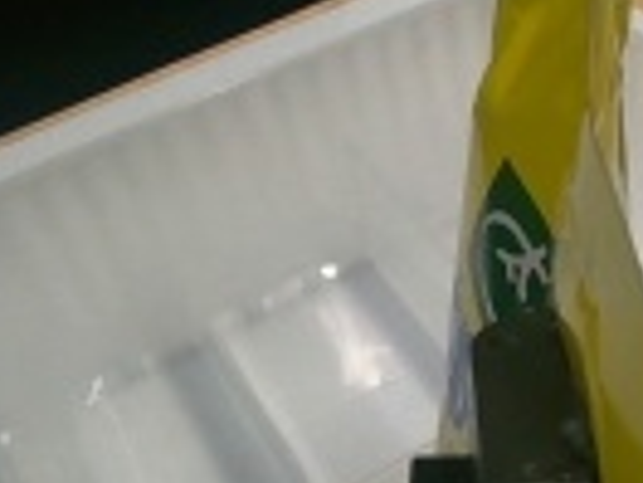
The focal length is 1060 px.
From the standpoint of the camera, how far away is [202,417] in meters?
0.387

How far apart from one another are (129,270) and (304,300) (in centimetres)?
6.9

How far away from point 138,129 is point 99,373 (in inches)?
3.76

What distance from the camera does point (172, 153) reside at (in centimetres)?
37.6

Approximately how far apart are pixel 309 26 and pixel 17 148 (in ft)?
0.536

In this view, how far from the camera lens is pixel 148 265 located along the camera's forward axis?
0.392 m

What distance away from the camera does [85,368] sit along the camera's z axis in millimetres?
401

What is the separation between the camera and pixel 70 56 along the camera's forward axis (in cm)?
141.4

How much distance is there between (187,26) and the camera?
1469mm

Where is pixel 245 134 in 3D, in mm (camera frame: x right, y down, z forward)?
(-25, -37, 382)

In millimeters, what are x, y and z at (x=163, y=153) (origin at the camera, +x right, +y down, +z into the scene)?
(-52, -29, 375)

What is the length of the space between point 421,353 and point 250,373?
0.209ft

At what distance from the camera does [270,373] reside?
39.6cm

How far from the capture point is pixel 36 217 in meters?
0.366

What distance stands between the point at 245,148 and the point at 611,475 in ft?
1.039

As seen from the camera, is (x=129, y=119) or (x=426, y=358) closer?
(x=426, y=358)

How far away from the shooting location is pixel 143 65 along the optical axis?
4.831 feet

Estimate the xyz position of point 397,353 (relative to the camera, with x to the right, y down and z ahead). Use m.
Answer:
(0.029, 0.042, 0.391)

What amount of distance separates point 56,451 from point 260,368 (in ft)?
0.252
